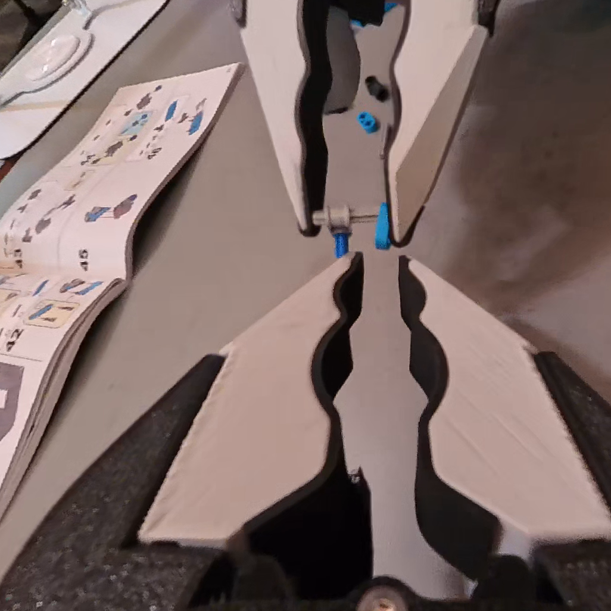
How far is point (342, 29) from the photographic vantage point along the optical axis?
6.76 inches

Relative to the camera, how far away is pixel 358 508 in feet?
0.544

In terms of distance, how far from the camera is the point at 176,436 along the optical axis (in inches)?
3.23

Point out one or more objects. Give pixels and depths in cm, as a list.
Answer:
- assembly (340,218): 15.4 cm
- open instruction booklet (21,352): 27.6 cm

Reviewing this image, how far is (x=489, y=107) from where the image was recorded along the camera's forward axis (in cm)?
22.6

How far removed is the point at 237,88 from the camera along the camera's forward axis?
1.146 ft

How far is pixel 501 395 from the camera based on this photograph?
0.262ft
